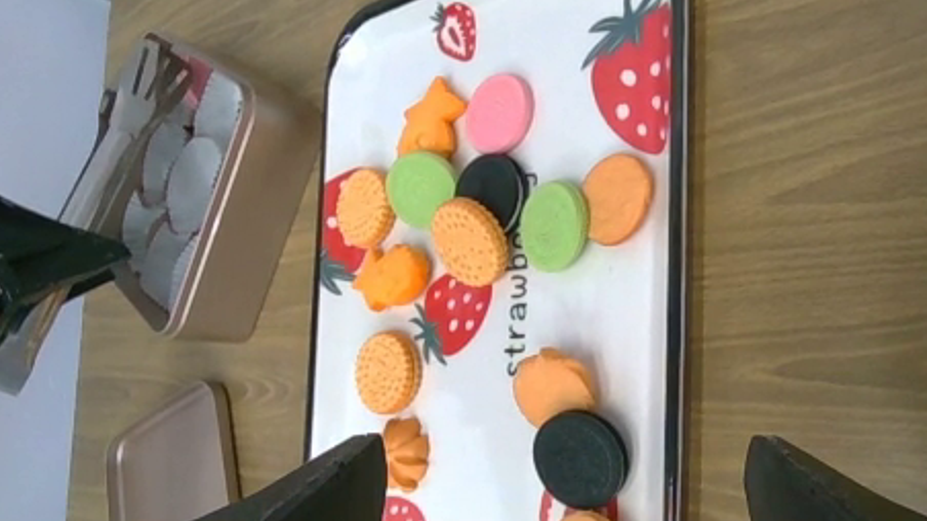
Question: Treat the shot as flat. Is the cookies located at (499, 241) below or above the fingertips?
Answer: above

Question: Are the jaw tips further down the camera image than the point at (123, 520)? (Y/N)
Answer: N

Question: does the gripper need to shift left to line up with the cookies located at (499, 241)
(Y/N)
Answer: Y

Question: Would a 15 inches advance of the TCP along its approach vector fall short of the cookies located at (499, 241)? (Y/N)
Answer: N

